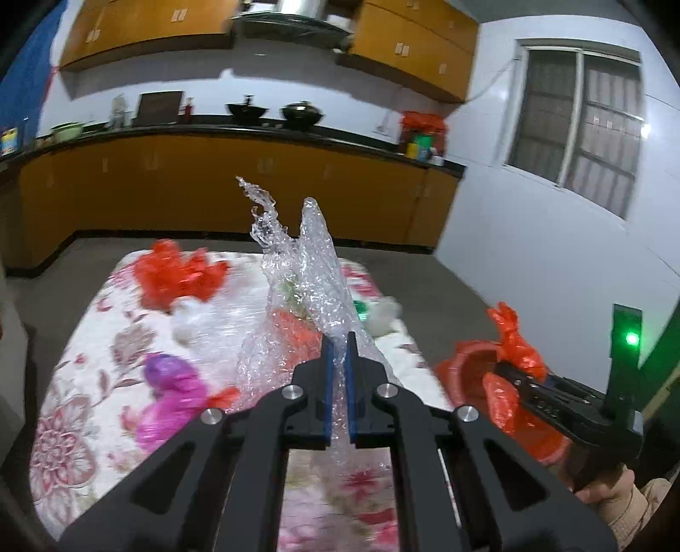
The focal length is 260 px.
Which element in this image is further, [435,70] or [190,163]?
[435,70]

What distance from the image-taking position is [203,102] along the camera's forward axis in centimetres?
149.9

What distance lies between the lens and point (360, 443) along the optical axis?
0.067m

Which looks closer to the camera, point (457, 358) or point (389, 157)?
point (457, 358)

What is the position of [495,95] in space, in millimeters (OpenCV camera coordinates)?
(1251, -1452, 1411)

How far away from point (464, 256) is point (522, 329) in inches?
30.02

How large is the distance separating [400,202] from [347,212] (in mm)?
424

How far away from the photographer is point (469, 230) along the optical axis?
1.857 m

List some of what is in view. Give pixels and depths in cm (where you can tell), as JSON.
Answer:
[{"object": "floral-cloth table", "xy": [76, 391]}, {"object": "purple bag", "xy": [170, 391], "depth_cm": 19.6}]

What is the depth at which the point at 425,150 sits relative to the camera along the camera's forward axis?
1958 mm

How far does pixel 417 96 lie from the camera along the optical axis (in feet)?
6.350

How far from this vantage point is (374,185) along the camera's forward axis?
1758mm

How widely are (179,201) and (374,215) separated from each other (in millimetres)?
1377

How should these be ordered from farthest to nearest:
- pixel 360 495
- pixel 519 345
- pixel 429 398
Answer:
pixel 429 398
pixel 519 345
pixel 360 495

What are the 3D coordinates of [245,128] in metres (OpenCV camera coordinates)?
(-0.575, -0.925, 1.356)

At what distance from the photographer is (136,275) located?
0.310m

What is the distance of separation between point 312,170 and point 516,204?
1.400 m

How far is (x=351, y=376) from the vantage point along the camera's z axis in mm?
91
